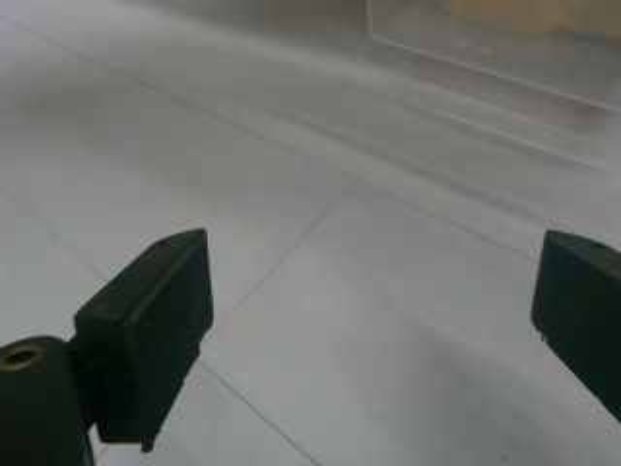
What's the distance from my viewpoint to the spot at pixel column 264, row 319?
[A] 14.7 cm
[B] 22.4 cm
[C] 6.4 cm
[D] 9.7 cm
A
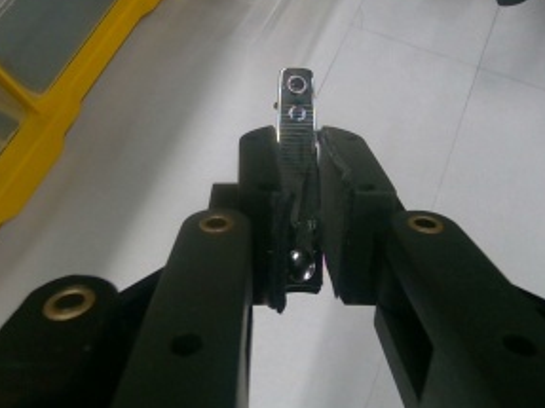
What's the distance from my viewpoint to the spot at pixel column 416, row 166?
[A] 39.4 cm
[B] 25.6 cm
B
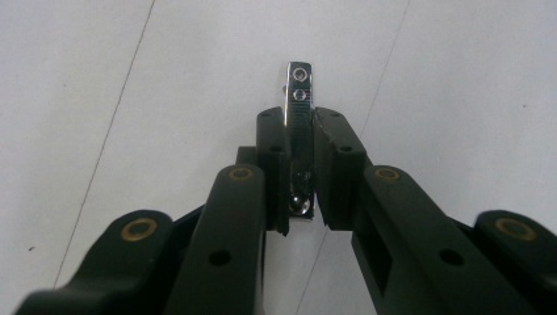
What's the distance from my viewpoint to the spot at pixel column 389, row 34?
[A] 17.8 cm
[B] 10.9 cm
B
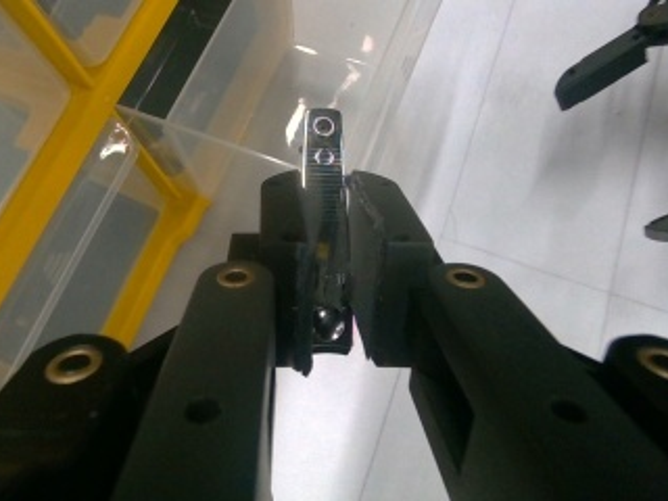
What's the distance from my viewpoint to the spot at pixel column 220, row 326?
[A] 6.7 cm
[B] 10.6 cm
A
